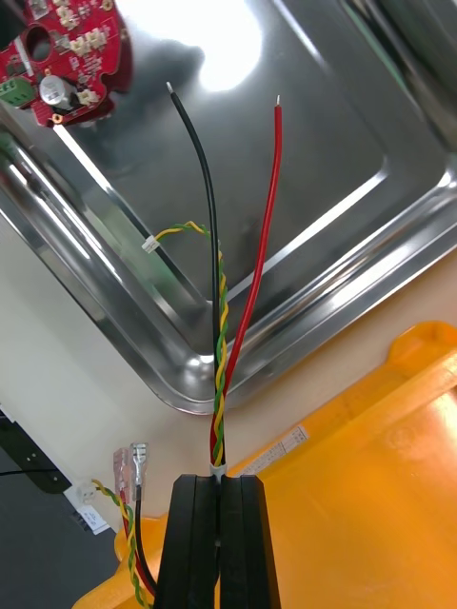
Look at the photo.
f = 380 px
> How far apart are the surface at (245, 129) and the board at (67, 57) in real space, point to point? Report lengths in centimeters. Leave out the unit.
11
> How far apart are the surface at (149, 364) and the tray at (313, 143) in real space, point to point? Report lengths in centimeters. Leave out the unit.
17
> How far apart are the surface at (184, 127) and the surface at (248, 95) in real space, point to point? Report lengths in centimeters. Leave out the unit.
4
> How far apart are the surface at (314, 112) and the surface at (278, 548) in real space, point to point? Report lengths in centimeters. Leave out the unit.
30
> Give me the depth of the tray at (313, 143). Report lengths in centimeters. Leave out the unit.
23
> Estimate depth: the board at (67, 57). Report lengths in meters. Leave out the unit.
0.22
